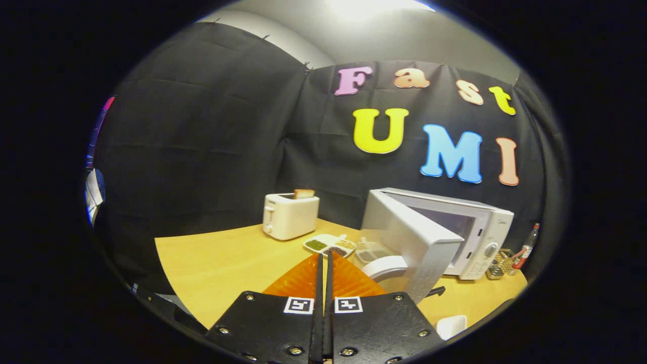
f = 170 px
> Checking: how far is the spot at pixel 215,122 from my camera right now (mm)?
656 mm.
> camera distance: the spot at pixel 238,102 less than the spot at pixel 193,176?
No.
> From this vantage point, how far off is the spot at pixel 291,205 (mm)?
533 mm.
